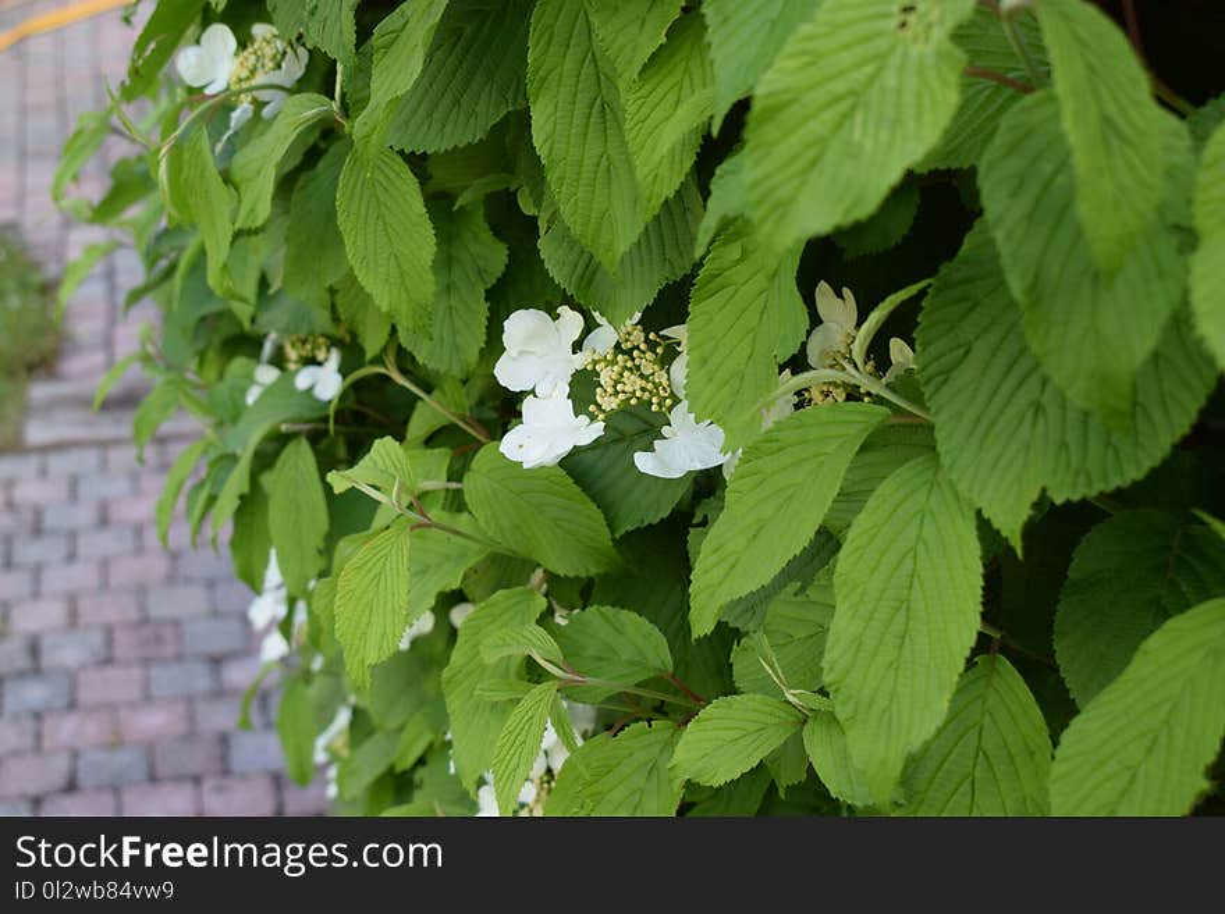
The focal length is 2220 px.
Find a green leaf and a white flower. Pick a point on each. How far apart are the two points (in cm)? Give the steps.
Green leaf: pixel (902, 618), depth ≈ 58.6 cm
White flower: pixel (547, 431), depth ≈ 71.3 cm
Offset in the image plane ≈ 11.0 cm
Depth offset = 71.3 - 58.6 = 12.7 cm
Straight-line distance = sqrt(offset in the image plane^2 + depth offset^2) = sqrt(11.0^2 + 12.7^2) = 16.8 cm
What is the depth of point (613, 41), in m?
0.638
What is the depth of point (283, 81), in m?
0.800
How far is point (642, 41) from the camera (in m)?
0.632
